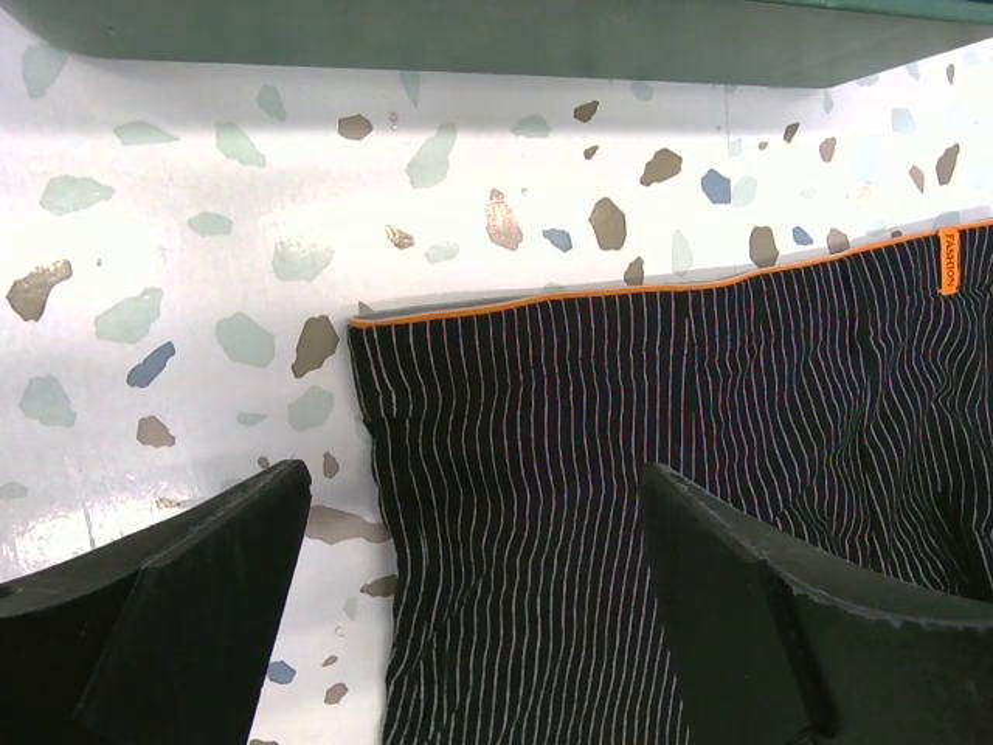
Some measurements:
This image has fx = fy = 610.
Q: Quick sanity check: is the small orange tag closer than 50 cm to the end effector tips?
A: yes
